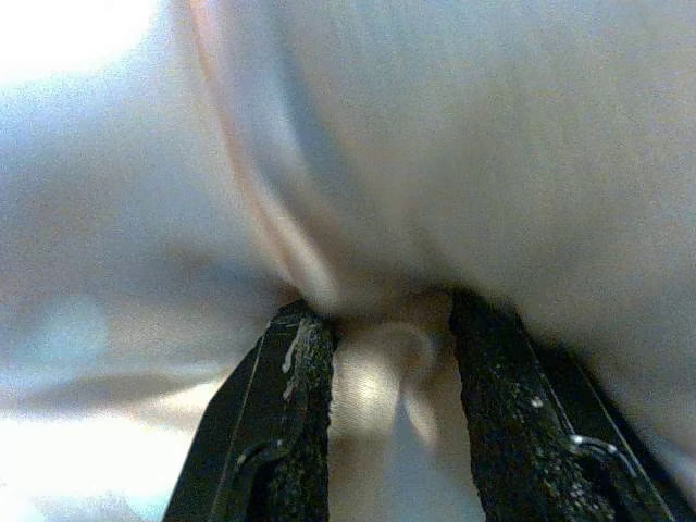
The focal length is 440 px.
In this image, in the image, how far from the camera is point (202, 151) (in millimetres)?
63

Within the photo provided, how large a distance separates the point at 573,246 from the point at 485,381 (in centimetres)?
2.3

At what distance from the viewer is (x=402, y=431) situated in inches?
3.81

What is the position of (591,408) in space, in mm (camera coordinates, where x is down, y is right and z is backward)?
(21, 34, -63)

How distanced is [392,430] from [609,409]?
4.1 centimetres

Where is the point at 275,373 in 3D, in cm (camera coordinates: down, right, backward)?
(1.8, -1.2, -7.1)

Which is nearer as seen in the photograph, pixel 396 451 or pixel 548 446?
pixel 548 446

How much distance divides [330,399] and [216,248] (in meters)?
0.035

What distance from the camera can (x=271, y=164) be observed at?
0.069 meters

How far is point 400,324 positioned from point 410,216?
22 millimetres

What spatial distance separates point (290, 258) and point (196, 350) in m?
0.028

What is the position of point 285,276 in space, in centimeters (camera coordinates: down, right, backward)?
(0.3, -1.1, -7.7)

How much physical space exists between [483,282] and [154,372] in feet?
0.229

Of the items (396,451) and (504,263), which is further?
(396,451)

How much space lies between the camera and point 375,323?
0.278 ft

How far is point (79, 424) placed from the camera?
3.86 inches

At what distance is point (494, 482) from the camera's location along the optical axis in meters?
0.066

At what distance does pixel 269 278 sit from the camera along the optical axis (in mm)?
77

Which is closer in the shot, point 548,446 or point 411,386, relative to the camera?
point 548,446

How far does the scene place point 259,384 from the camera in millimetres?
68

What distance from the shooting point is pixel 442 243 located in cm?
7.6
